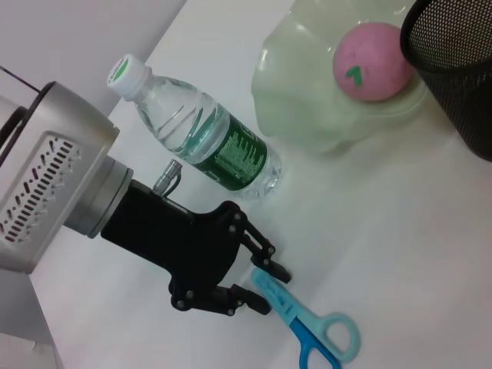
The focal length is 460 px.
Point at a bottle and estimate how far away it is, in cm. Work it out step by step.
Pixel: (211, 138)
Opposite edges: (116, 62), (270, 189)
Size in the image = sqrt((270 - 116)^2 + (189 - 62)^2) = 200 px
Physical size ≈ 17.8 cm
Depth = focal length * physical size / size in the image = 460 * 17.8 / 200 = 40.9 cm
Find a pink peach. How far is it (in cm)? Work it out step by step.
Pixel: (370, 62)
Opposite edges: (357, 26), (383, 100)
Size in the image = sqrt((383 - 357)^2 + (100 - 26)^2) = 78 px
Physical size ≈ 6.4 cm
Depth = focal length * physical size / size in the image = 460 * 6.4 / 78 = 37.7 cm
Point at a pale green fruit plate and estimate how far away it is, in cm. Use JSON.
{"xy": [307, 115], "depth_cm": 44.2}
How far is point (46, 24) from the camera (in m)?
0.754
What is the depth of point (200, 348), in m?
0.416
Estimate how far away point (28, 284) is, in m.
0.855
